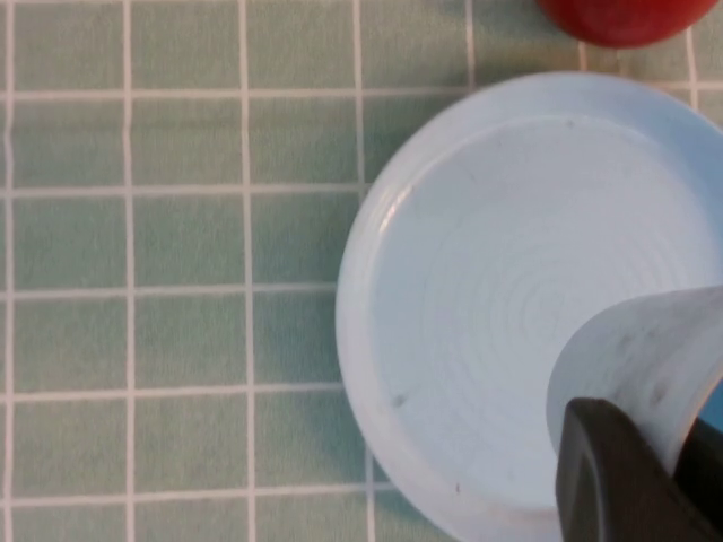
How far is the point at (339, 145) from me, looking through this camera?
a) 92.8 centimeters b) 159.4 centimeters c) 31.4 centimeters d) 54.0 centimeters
c) 31.4 centimeters
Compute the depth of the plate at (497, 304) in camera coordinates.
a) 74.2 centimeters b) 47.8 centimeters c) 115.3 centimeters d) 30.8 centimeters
d) 30.8 centimeters
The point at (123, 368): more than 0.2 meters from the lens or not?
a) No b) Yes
b) Yes
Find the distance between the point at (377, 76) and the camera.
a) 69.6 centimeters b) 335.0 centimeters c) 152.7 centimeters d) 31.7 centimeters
d) 31.7 centimeters
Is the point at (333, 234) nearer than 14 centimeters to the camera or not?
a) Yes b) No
b) No
